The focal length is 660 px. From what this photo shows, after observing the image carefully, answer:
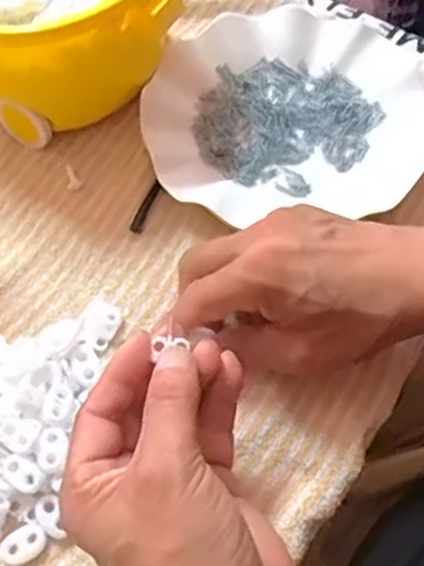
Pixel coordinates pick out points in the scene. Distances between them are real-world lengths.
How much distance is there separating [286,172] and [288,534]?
219 mm

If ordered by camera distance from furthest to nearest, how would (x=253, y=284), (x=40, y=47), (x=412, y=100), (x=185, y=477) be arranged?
1. (x=412, y=100)
2. (x=40, y=47)
3. (x=253, y=284)
4. (x=185, y=477)

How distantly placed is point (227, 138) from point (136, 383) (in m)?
0.202

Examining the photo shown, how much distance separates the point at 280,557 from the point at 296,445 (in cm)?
7.8

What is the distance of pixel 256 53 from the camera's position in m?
0.471

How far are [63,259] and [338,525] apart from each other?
224 mm

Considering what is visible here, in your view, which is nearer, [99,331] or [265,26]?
[99,331]

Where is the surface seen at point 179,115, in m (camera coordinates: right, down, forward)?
(-0.022, -0.111, 0.440)

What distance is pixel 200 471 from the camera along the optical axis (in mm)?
255

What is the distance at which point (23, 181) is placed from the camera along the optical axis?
42.9 cm

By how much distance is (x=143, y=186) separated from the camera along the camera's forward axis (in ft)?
1.376

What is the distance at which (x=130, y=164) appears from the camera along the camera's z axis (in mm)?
428

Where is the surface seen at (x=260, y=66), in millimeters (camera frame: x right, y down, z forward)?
(34, -153, 470)

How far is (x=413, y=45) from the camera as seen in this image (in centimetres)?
48.9

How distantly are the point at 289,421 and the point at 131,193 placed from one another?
17.3 centimetres

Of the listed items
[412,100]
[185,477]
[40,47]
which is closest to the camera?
[185,477]

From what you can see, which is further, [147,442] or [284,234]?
[284,234]

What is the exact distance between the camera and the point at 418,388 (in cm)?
41.9

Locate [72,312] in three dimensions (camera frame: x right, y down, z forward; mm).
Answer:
(-82, 17, 387)

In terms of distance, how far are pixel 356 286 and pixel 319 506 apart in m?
0.112

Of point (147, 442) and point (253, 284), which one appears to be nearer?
point (147, 442)

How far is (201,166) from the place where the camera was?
1.387 ft

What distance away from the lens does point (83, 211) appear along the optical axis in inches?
16.46
